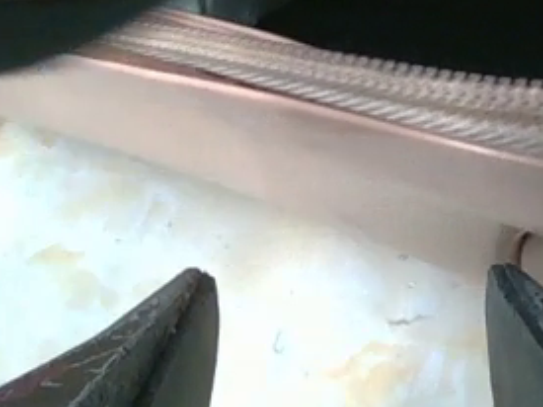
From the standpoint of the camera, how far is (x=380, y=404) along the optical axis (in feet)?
0.696

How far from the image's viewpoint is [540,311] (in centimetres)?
11.9

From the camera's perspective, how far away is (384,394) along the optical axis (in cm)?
21.3

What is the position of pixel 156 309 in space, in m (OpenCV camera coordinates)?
(-0.016, 0.015, 0.124)

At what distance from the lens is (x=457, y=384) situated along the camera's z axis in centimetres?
20.6

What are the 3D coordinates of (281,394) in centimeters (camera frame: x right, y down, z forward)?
(0.3, 4.9, 22.5)

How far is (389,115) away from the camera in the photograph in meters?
0.120

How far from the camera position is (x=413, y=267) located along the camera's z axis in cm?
22.6

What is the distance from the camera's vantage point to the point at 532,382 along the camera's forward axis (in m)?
0.114

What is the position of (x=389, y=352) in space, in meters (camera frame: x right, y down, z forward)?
(0.031, 0.038, 0.217)

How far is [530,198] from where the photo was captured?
0.119 m

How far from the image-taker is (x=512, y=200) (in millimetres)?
122
